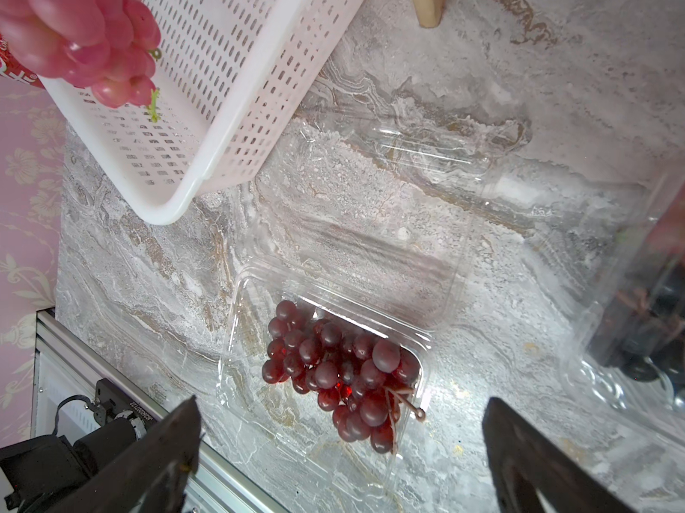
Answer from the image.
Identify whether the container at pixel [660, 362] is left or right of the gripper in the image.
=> right
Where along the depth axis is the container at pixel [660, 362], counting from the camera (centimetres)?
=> 15.7 cm
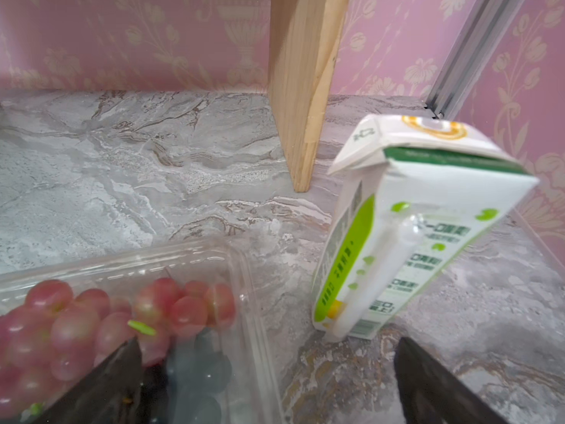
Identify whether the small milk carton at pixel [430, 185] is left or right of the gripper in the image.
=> right
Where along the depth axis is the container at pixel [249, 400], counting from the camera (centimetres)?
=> 15.6 cm
